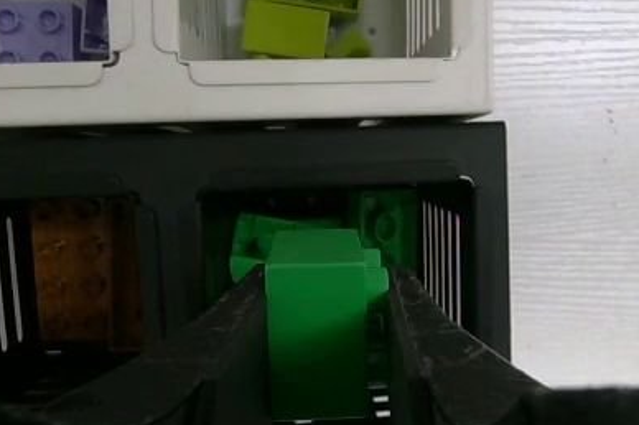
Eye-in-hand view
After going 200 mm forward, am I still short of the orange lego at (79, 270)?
No.
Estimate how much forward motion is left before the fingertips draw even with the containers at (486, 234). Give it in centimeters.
That'd be 3 cm.
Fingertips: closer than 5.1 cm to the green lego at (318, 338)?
Yes.
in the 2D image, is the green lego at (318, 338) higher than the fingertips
No.
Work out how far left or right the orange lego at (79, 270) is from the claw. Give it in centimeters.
I'd say 11 cm to the left.
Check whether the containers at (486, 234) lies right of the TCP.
Yes.
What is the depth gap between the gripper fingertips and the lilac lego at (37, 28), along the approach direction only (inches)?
About 5 in.
